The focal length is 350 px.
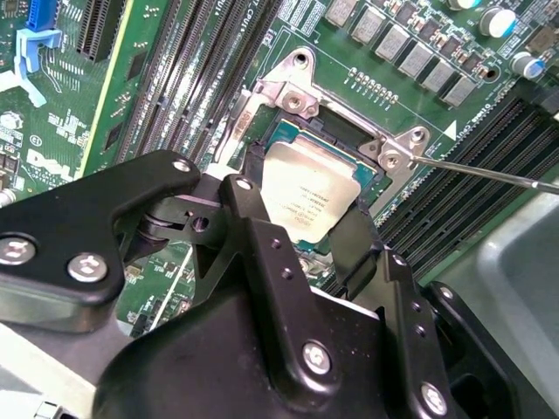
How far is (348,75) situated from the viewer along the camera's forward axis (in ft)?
0.421

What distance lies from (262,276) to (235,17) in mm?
93

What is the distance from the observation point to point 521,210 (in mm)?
157

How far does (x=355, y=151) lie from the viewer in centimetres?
14.3

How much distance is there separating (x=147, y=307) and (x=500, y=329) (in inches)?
7.31

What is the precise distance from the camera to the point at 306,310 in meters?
0.071

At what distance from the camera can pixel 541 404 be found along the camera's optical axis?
0.285 ft

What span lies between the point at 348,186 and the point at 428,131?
38mm

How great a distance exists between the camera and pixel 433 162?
129mm

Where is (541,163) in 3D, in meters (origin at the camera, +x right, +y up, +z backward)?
(0.108, 0.018, -0.141)

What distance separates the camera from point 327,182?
143 mm

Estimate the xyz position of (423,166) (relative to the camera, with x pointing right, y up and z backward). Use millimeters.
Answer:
(62, 18, -147)

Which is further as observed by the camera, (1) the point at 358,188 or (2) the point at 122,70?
(1) the point at 358,188

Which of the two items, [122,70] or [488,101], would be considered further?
[488,101]

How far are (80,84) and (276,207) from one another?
0.304 ft

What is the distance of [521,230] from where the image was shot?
6.18 inches

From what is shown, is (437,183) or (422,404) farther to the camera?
(437,183)

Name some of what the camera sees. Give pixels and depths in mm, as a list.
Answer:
- cpu [307, 187]: 145 mm
- thin locking lever [489, 172]: 106 mm
